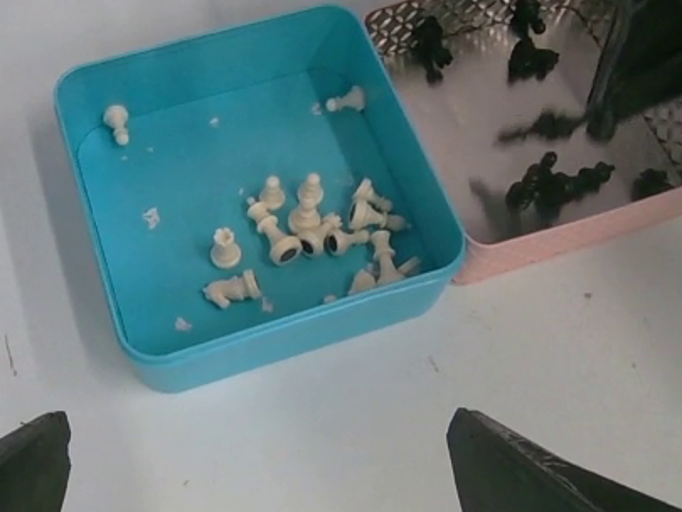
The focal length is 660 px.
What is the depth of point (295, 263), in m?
0.388
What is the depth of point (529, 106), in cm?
42.9
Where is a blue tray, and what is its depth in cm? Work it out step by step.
Location: (223, 103)
Edges: (222, 32), (307, 349)
Size in pixels = √((307 − 222)² + (349 − 32)²) = 328 px
True size ≈ 19.6 cm
Depth = focal length × true size ÷ size in pixels = 660 × 19.6 ÷ 328 = 39.4 cm
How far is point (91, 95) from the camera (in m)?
0.394
